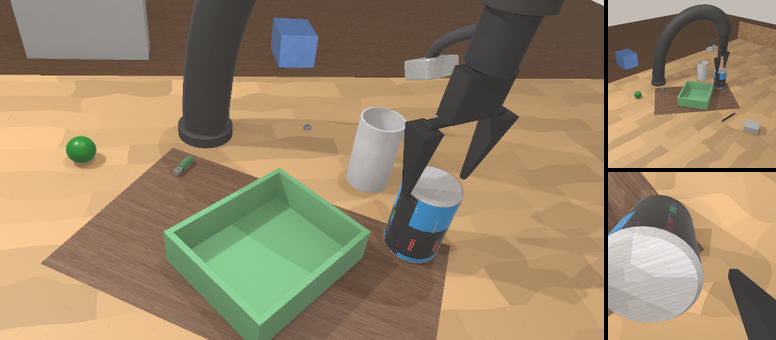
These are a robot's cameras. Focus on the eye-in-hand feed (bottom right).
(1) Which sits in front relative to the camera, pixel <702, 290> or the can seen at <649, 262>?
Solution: The can seen at <649, 262>
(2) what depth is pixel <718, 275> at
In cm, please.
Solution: About 25.2 cm
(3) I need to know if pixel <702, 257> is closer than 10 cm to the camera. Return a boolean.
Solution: False
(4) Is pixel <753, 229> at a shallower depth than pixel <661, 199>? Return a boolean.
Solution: False
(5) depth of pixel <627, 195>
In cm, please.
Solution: About 19.9 cm
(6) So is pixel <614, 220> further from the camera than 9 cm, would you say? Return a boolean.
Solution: True
